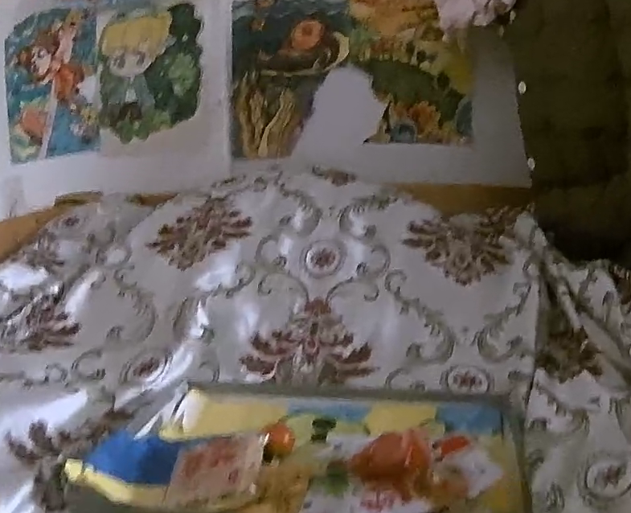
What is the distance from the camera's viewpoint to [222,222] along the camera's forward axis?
0.928 metres

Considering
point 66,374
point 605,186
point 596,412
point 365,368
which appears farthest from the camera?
point 605,186

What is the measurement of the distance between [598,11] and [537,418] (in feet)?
2.236

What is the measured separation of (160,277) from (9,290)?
240 millimetres

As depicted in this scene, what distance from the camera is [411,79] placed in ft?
4.223

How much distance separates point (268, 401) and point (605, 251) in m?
0.600

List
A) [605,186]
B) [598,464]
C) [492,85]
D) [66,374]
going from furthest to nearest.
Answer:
1. [492,85]
2. [605,186]
3. [66,374]
4. [598,464]

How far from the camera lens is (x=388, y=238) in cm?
89.8

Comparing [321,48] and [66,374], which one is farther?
[321,48]

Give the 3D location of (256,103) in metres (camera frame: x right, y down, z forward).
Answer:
(-0.126, -0.345, 1.312)

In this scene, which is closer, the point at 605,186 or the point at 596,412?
the point at 596,412

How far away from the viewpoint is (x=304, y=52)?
128.8cm

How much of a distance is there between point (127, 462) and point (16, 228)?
2.414ft

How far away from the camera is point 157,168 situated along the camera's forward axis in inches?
52.91

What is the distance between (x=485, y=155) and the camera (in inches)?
51.43

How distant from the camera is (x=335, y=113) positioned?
1310 millimetres

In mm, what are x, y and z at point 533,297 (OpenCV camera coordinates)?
(297, 48, 787)

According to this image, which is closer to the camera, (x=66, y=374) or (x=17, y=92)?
(x=66, y=374)

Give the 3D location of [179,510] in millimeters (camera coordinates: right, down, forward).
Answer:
(-97, 177, 391)

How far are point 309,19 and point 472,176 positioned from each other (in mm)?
498

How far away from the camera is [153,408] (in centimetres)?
57.9

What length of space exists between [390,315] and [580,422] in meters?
0.330

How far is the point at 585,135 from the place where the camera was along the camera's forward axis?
902mm
